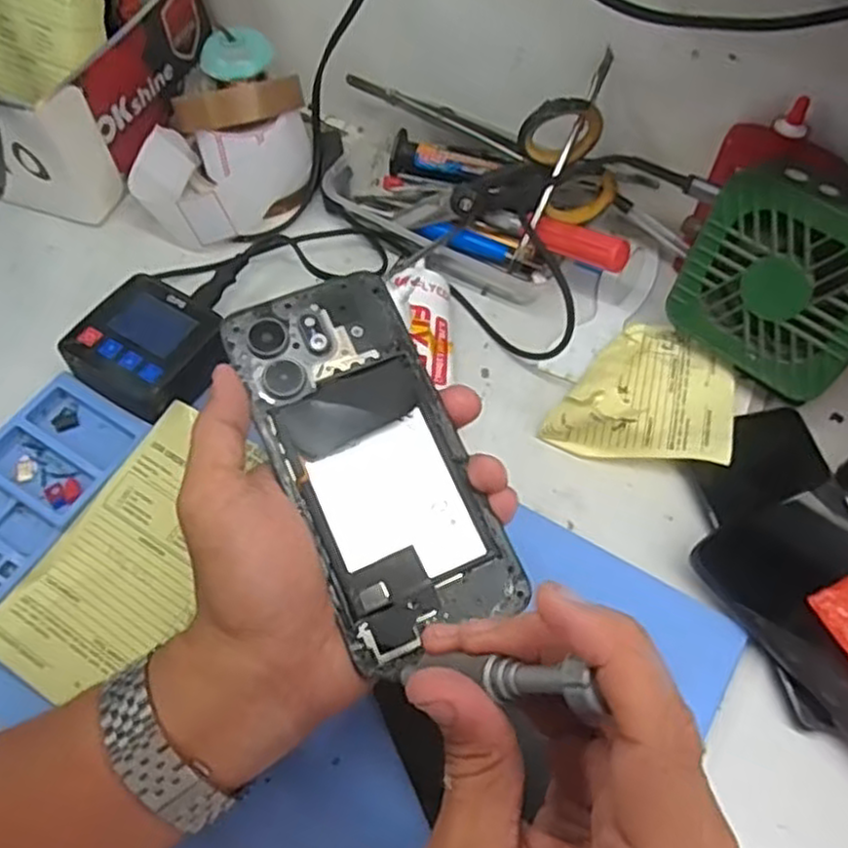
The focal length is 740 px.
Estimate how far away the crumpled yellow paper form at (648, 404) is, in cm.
40.9
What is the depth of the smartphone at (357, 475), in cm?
30.6
